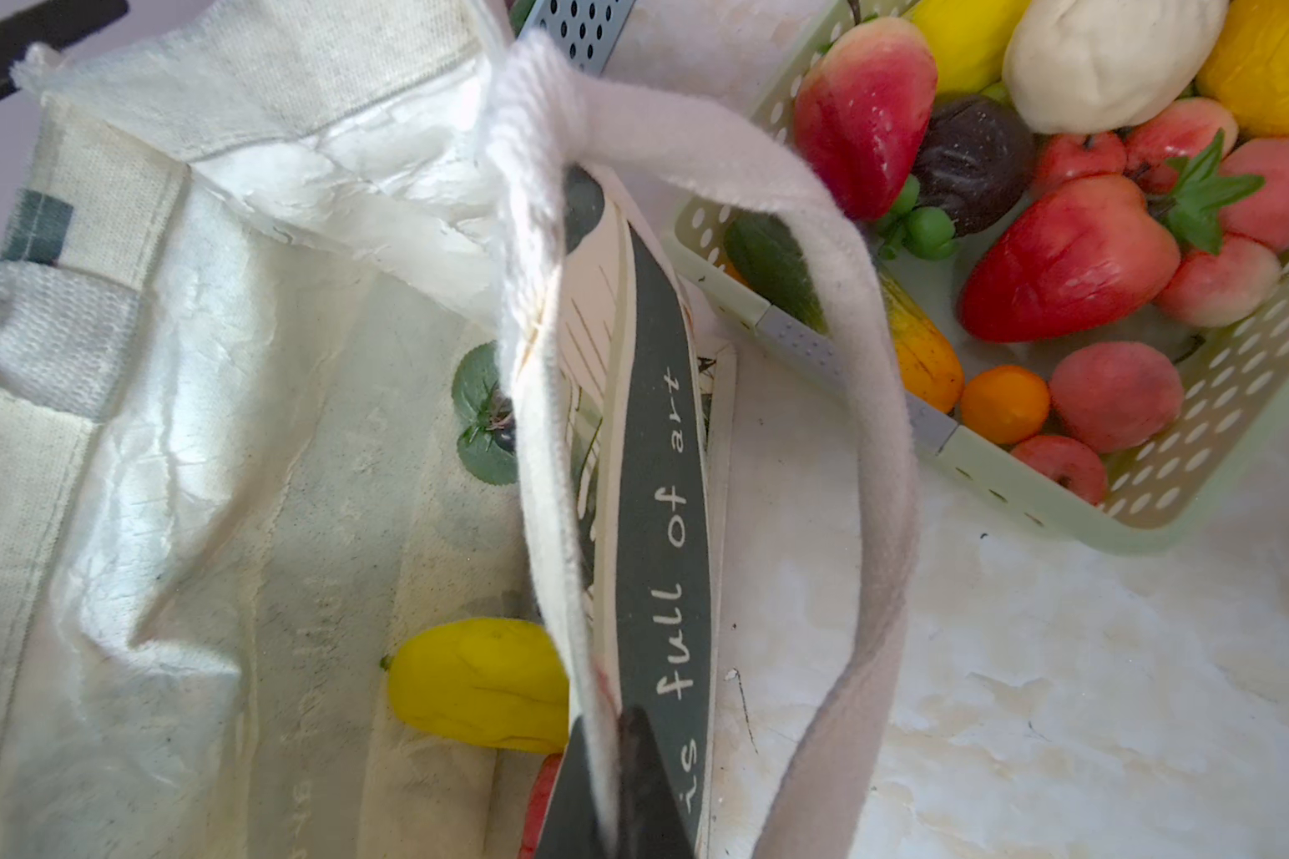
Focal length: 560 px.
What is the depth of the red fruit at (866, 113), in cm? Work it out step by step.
True size ≈ 5.6 cm
Opposite edges: (800, 89), (924, 135)
Apparent size = sqrt((924 - 800)^2 + (135 - 89)^2) = 132 px
Distance = focal length * true size / apparent size = 560 * 5.6 / 132 = 23.8 cm
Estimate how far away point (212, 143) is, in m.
0.150
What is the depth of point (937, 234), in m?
0.257
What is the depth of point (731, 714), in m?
0.273
